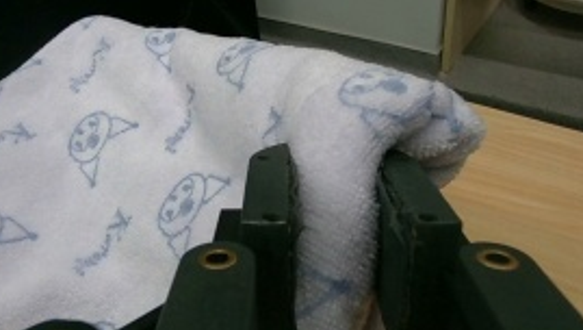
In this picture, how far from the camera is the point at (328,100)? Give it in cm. 10
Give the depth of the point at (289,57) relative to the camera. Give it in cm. 14
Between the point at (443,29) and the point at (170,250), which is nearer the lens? point at (170,250)
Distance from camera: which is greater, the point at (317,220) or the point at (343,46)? point at (343,46)
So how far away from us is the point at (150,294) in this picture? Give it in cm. 11
